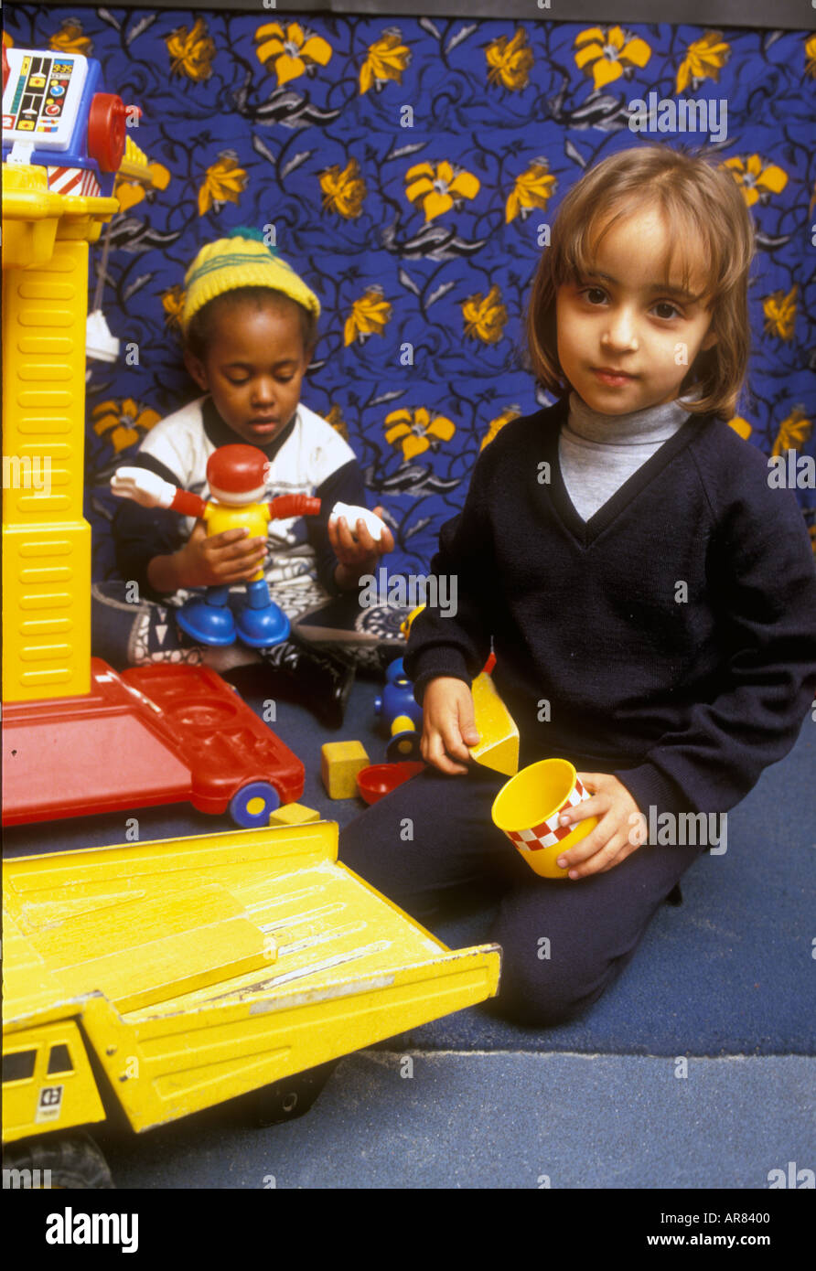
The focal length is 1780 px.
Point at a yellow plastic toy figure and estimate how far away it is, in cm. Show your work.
Location: (220, 518)
Opposite edges: (209, 456), (253, 647)
Size in the image = √((253 − 209)² + (647 − 456)²) = 196 px
True size ≈ 26.8 cm
Distance from the camera = focal length × true size / size in the image = 1780 × 26.8 / 196 = 243.4 cm
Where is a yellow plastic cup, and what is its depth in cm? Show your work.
Location: (542, 814)
Opposite edges: (542, 759), (542, 877)
Size in the image = 877 − 759 = 118 px
True size ≈ 12.8 cm
Distance from the camera = focal length × true size / size in the image = 1780 × 12.8 / 118 = 193.1 cm
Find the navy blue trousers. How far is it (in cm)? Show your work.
Location: (520, 892)
Opposite edges: (362, 814), (632, 954)
Size in the image = √((632 − 362)² + (954 − 814)²) = 304 px
True size ≈ 33.9 cm
Distance from the camera = focal length × true size / size in the image = 1780 × 33.9 / 304 = 198.5 cm
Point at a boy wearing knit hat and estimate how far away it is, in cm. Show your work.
Location: (295, 446)
Opposite edges: (227, 667), (257, 233)
Size in the image = √((257 − 227)² + (667 − 233)²) = 435 px
True size ≈ 65.0 cm
Distance from the camera = focal length × true size / size in the image = 1780 × 65.0 / 435 = 266.0 cm
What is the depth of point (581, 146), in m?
2.827
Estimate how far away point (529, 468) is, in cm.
209.8
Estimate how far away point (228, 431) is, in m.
2.722
